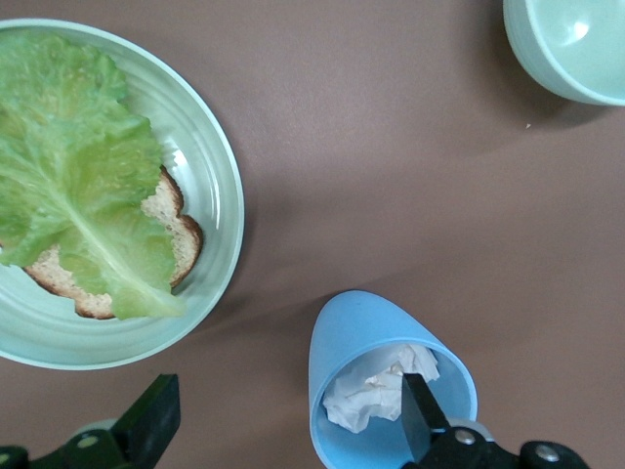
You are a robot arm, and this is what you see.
lens-to-point column 328, row 267 distance (mm) = 264
farthest of point column 84, row 60 and point column 599, row 60 = point column 599, row 60
point column 487, row 355 distance to camera (mm) = 289
point column 204, row 150 depth (from camera) (mm) = 230
point column 599, row 60 to point column 328, row 267 straight line (mm) = 218
